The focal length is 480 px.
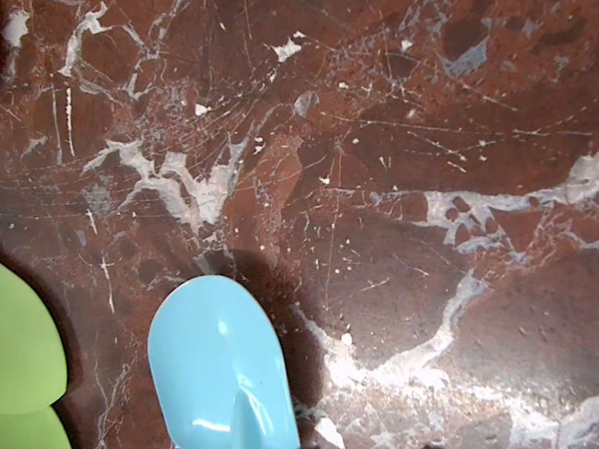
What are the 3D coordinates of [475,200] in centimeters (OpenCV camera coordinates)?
(7.0, -0.9, 18.1)

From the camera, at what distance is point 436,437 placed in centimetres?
20.6

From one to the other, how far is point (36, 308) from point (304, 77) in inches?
7.71

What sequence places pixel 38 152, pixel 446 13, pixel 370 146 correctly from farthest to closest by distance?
pixel 38 152 > pixel 370 146 > pixel 446 13

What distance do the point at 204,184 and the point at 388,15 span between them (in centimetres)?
11.2

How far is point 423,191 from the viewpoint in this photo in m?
0.190

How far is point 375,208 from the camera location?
20.0 centimetres

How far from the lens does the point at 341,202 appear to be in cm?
20.7

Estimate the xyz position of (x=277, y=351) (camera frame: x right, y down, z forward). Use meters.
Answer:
(-0.008, 0.050, 0.212)

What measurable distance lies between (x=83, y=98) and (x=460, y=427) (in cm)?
23.3

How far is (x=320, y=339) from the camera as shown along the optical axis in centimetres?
22.3

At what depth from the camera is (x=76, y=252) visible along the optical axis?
28.0 centimetres

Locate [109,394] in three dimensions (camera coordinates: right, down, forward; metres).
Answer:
(-0.100, 0.085, 0.287)

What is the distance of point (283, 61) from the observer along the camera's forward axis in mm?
208

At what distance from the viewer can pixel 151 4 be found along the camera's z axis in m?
0.232

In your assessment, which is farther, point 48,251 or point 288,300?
point 48,251

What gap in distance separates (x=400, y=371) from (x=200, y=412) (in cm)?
10.3

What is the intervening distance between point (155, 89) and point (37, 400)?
0.180 metres

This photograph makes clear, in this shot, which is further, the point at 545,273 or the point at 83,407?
the point at 83,407

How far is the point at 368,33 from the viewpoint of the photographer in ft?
0.621

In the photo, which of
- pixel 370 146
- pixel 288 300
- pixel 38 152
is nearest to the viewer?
pixel 370 146

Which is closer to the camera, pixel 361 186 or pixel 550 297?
pixel 550 297

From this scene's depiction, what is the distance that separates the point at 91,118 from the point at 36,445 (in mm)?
181
